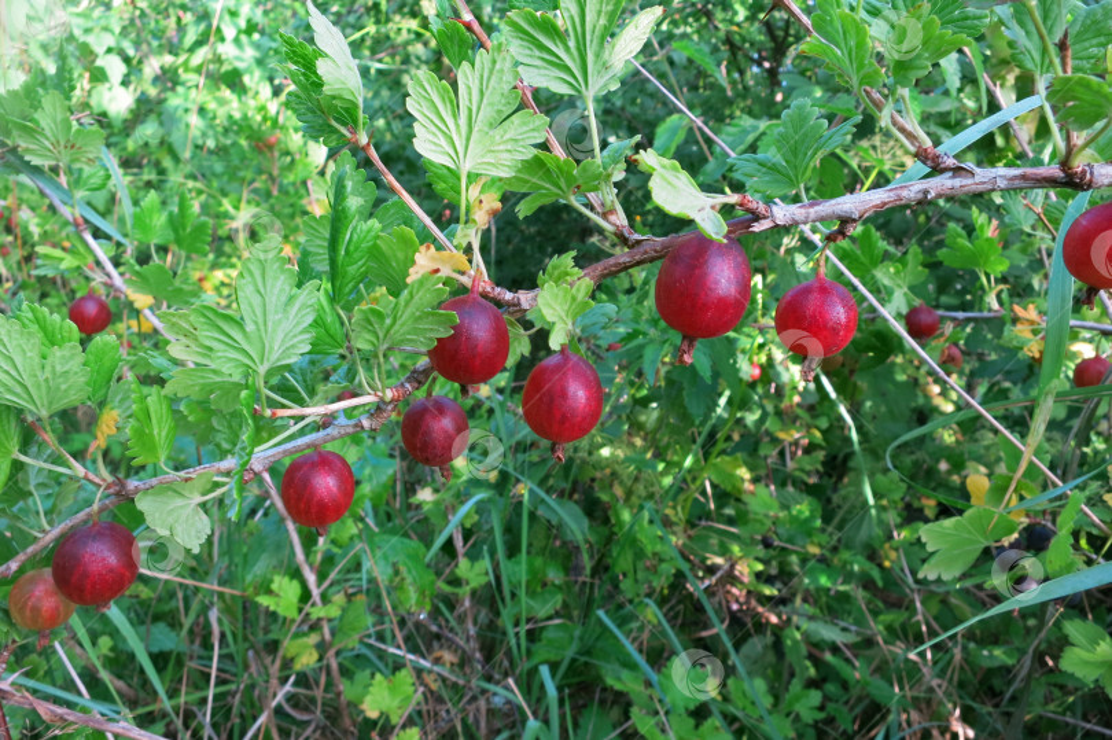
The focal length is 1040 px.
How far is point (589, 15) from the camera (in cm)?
16.5
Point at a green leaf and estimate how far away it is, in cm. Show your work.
Position in the image: (350, 229)
Edges: (348, 309), (350, 153)
Apparent size = √((350 - 348)² + (309 - 153)²) = 156 px
Real size ≈ 2.6 cm
Distance = focal length · real size / apparent size = 1040 · 2.6 / 156 = 17.3 cm
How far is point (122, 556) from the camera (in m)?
0.20
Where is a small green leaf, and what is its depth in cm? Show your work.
Position in the image: (474, 117)
Edges: (408, 98), (541, 139)
Apparent size = √((541 - 408)² + (139 - 98)²) = 139 px
Real size ≈ 2.2 cm
Distance = focal length · real size / apparent size = 1040 · 2.2 / 139 = 16.5 cm
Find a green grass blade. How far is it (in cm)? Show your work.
Position in the image: (972, 136)
Edges: (893, 184), (1038, 96)
Apparent size = √((1038 - 893)² + (184 - 96)²) = 170 px
Real size ≈ 3.0 cm
Distance = focal length · real size / apparent size = 1040 · 3.0 / 170 = 18.4 cm
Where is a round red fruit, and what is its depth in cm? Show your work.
Position in the image: (703, 290)
Edges: (678, 363), (720, 242)
Apparent size = √((720 - 678)² + (363 - 242)²) = 128 px
Real size ≈ 2.0 cm
Distance = focal length · real size / apparent size = 1040 · 2.0 / 128 = 16.2 cm
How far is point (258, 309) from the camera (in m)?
0.17
